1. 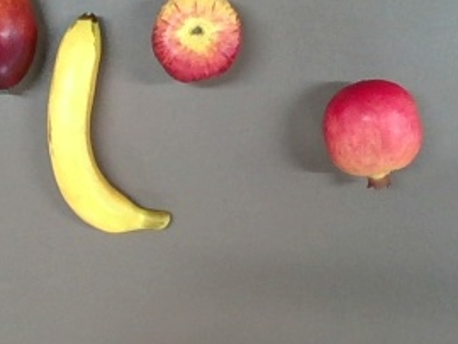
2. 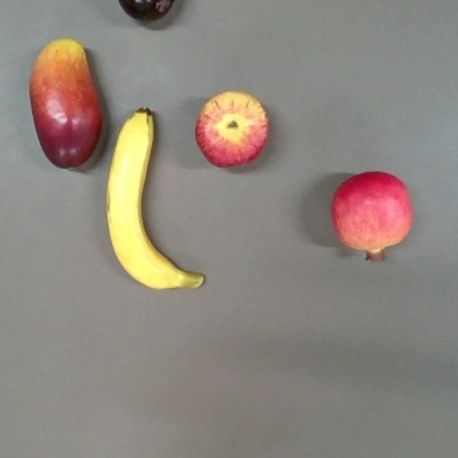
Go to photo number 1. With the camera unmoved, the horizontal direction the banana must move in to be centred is right.
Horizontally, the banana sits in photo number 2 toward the left.
